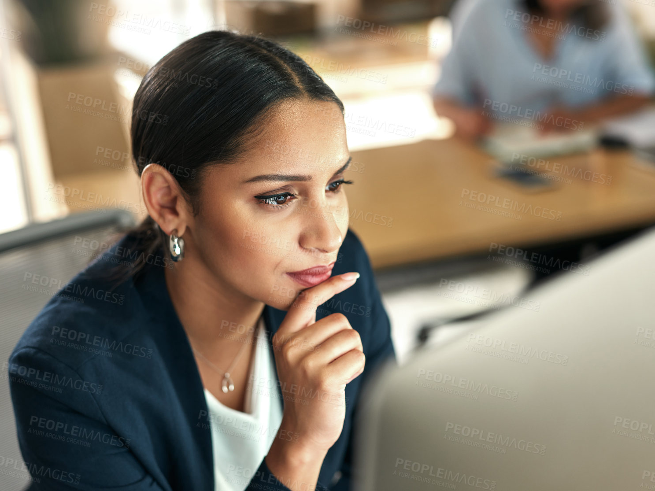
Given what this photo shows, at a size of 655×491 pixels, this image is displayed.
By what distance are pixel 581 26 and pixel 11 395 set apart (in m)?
2.13

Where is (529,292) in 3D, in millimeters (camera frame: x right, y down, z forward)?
(79, 18, 259)

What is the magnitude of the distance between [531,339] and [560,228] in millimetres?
1588

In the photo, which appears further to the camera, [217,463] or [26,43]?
[26,43]

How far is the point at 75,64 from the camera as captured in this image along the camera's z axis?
4004 millimetres

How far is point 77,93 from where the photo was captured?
86.3 inches

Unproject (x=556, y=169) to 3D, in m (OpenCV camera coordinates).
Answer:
(0.68, -0.23, 1.98)

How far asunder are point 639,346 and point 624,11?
256 centimetres

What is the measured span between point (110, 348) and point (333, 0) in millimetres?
5283

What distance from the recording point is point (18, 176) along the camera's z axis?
12.4 ft

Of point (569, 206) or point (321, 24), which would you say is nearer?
point (569, 206)

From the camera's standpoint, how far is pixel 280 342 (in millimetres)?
637

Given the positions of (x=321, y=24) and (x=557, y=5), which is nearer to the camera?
(x=557, y=5)

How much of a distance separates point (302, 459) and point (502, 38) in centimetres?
195

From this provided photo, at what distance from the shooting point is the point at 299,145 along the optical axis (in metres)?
0.59

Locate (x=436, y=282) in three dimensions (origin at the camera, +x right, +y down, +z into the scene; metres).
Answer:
(0.49, 0.16, 2.96)

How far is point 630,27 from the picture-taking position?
239 cm

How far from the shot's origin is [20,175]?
3.31 m

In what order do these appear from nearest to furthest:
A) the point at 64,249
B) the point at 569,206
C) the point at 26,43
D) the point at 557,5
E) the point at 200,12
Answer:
the point at 64,249 < the point at 569,206 < the point at 557,5 < the point at 26,43 < the point at 200,12

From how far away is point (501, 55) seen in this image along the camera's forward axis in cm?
229

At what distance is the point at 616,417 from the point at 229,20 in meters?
5.32

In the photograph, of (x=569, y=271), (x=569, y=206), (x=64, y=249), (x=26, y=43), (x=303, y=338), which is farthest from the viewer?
(x=26, y=43)

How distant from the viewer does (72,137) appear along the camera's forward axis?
7.32 feet
